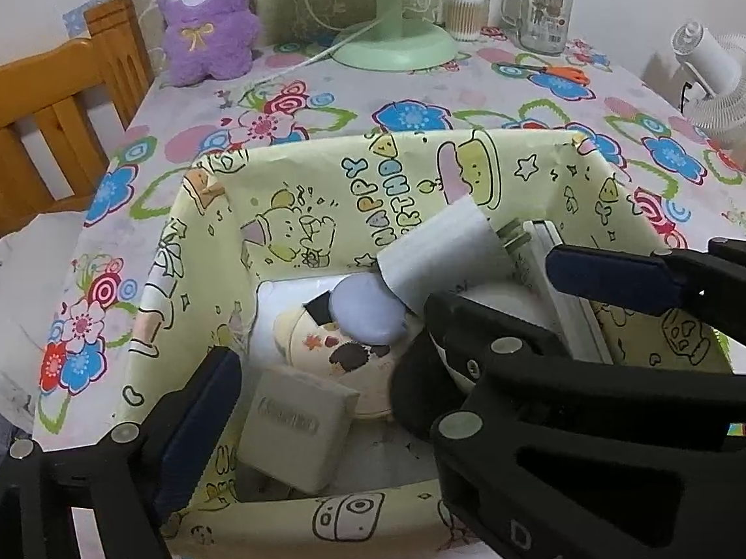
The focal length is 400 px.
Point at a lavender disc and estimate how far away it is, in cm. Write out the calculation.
Position in the image: (367, 310)
Opposite edges: (342, 281), (394, 344)
Apparent size = sqrt((394 - 342)^2 + (344 - 281)^2) = 82 px
Physical size: about 4.1 cm
Depth = focal length * physical size / apparent size = 400 * 4.1 / 82 = 20.0 cm
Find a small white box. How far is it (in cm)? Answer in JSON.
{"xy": [299, 434], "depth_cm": 14.7}
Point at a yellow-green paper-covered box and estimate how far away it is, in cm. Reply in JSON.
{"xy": [344, 186], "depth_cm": 18.6}
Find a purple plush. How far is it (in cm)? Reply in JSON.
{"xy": [207, 4], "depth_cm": 40.2}
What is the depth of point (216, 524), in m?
0.08
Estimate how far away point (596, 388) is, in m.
0.06
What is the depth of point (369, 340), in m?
0.19
